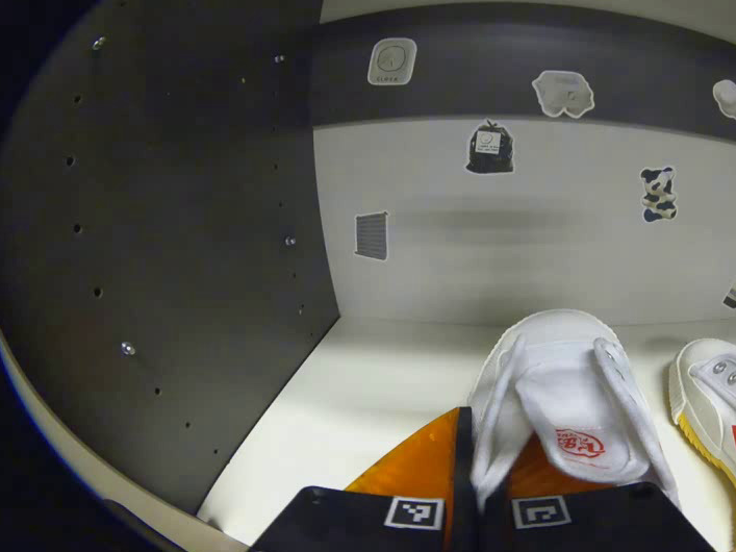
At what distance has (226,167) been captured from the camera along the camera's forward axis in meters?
0.202

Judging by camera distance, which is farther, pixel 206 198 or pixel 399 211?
pixel 399 211

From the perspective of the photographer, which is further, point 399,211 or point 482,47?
point 399,211

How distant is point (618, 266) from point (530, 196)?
116 mm

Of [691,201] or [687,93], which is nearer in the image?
[687,93]

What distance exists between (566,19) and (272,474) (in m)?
0.445

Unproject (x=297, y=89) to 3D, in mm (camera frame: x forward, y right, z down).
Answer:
(250, -77, -180)

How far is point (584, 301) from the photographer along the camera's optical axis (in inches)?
10.61

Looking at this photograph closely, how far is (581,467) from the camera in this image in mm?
73

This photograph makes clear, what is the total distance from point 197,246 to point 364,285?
194 mm

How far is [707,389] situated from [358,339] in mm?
305

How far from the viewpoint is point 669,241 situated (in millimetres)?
207

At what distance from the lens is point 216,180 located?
0.195 metres

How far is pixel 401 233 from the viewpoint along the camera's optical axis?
306mm

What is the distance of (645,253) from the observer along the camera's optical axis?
8.81 inches

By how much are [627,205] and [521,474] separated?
0.260 meters

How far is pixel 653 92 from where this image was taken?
15.4 centimetres

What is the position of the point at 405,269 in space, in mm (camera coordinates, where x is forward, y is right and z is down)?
(323, 36, -7)

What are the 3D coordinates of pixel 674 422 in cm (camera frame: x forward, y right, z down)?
(14.0, 20.2, 13.0)

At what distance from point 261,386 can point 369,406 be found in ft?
0.284

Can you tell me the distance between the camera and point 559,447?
0.087 m
